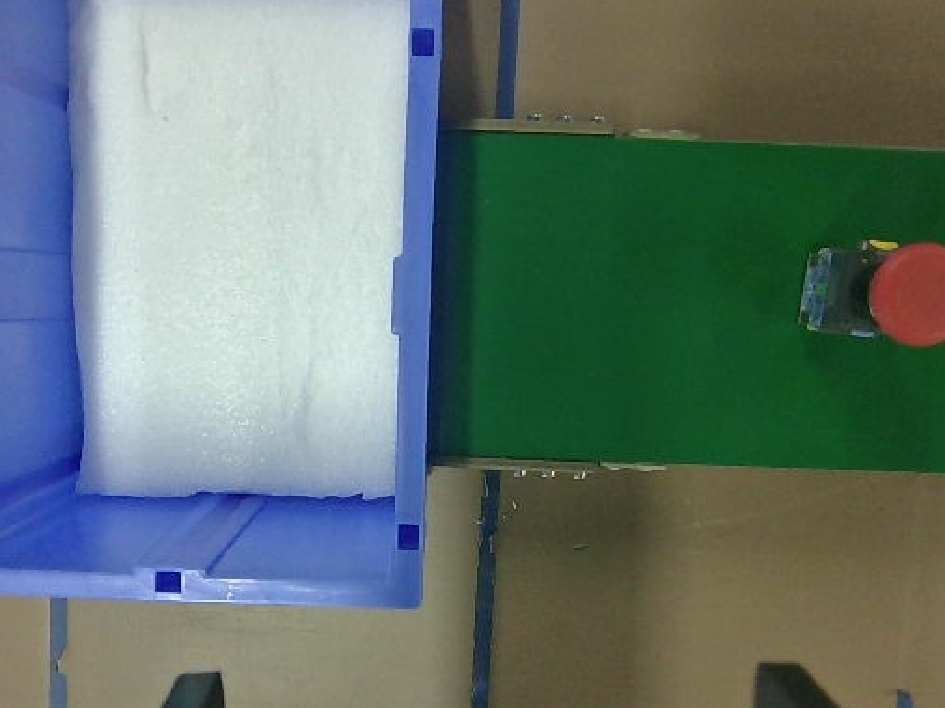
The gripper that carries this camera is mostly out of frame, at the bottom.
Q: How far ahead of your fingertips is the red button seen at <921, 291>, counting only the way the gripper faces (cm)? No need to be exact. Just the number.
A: 17
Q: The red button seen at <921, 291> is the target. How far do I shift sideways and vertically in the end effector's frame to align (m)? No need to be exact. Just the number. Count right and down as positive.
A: 0.18, -0.07
